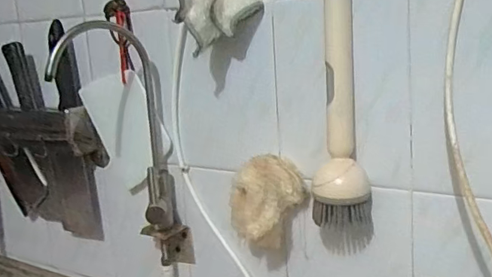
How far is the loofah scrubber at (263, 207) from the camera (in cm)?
49.0
